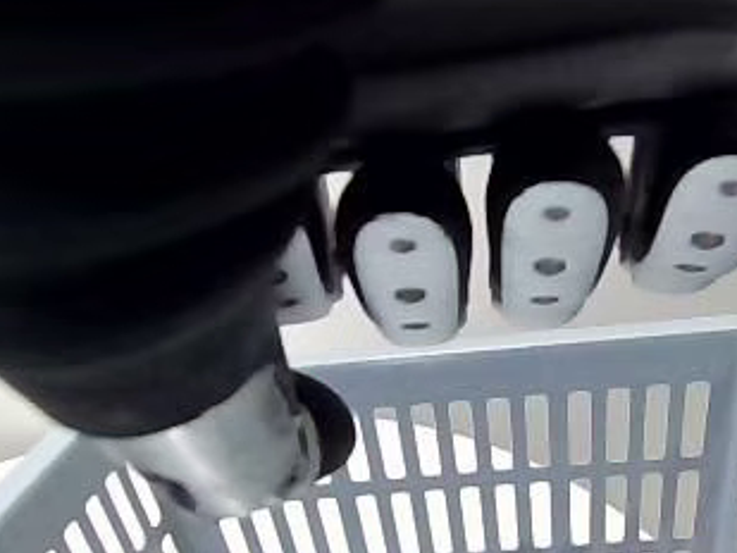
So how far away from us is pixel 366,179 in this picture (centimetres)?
8.0 centimetres.
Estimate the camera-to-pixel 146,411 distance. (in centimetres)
7.9 centimetres.
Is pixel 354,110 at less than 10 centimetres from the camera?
Yes.
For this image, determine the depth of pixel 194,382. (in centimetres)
7.6 centimetres.
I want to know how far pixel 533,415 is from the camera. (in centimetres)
28.4 centimetres.
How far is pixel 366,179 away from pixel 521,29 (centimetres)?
2.2 centimetres.
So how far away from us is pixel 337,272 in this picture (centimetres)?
9.4 centimetres.
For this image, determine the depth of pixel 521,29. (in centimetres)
7.5 centimetres.
